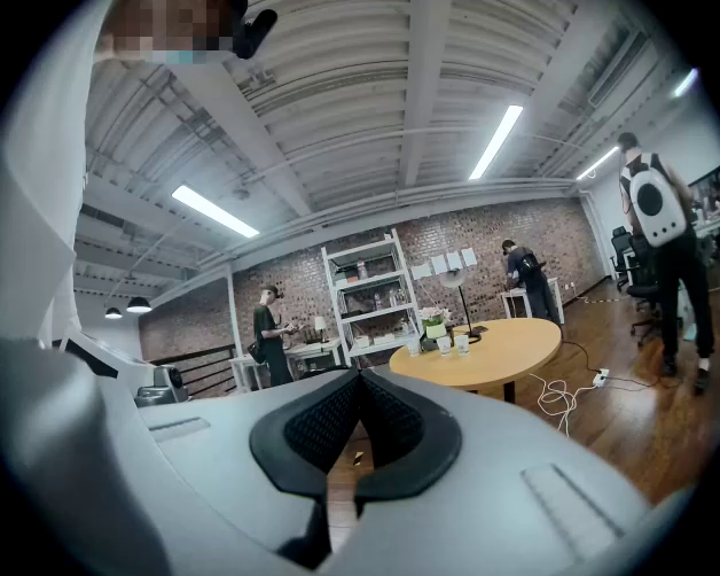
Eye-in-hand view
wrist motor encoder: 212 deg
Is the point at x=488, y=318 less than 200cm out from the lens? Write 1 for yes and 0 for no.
0
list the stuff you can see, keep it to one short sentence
I can see a round table with cups and flowers, a lamp, white shelving, office chairs, white cables and several people.
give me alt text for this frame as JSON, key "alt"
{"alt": "Wide fisheye view of a room with a brick wall, a round wooden table, white shelves and people standing around"}
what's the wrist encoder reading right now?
The wrist motor encoder reads 212 degrees.
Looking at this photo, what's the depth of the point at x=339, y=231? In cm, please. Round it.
Around 282cm.
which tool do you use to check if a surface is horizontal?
A spirit level
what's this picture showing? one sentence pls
A fisheye view of a workshop-like room with a brick wall, where a few people stand near white tables, a metal shelf and a round wooden table.
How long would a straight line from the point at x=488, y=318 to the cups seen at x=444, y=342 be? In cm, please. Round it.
Around 226cm.
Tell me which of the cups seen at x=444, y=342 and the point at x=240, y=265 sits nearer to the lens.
The cups seen at x=444, y=342.
